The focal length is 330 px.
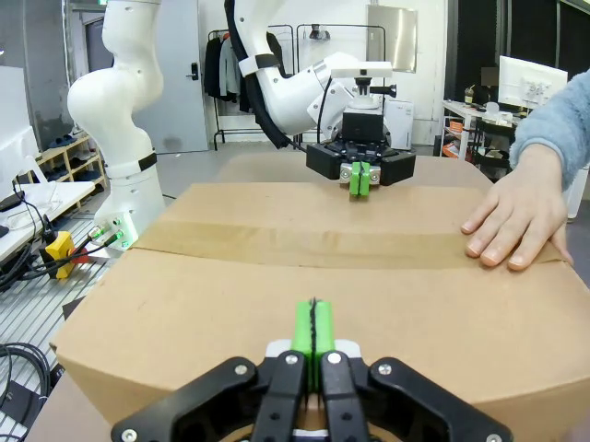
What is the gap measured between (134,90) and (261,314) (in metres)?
0.558

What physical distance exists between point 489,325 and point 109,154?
66.3 centimetres

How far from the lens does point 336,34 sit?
3.357 m

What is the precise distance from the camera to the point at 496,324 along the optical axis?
0.156 meters

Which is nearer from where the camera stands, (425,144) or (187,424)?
(187,424)

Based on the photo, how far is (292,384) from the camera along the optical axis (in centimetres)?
9.3

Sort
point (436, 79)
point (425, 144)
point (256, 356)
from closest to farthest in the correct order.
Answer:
point (256, 356)
point (436, 79)
point (425, 144)

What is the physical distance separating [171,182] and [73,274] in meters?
2.560

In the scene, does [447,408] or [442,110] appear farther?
[442,110]

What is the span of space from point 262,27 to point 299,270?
1.470 ft

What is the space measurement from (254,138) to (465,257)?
13.377 ft

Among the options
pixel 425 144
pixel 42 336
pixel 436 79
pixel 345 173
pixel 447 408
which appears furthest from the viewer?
pixel 425 144

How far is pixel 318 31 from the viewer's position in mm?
3273

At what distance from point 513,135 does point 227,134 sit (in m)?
3.275

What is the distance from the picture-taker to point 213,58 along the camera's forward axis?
326.0 cm

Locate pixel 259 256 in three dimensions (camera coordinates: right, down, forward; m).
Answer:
(-0.025, 0.018, 0.226)

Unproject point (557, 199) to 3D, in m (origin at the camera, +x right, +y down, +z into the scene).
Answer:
(0.220, -0.026, 0.212)

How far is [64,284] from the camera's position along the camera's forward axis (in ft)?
1.881

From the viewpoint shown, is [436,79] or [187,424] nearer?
[187,424]

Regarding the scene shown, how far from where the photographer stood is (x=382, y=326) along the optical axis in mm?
164

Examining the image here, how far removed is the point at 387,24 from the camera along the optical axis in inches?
128.78

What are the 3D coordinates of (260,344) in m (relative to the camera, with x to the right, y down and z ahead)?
(-0.016, 0.054, 0.148)

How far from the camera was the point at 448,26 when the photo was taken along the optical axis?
3.182 m
